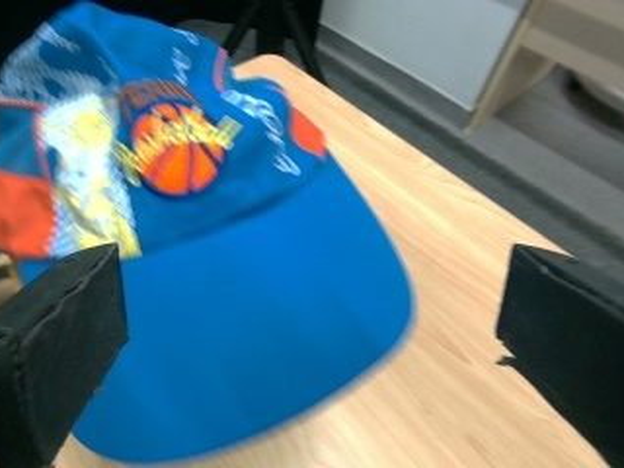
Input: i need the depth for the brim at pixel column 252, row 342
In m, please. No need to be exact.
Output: 0.13 metres
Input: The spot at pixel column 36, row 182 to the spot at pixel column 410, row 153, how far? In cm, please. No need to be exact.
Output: 46 centimetres
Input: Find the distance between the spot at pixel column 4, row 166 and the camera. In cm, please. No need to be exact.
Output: 18 centimetres
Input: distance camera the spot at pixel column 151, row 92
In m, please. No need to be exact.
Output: 0.14 metres
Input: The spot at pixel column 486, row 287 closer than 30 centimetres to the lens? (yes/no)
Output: no
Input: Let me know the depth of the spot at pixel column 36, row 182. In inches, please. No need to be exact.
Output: 7 inches
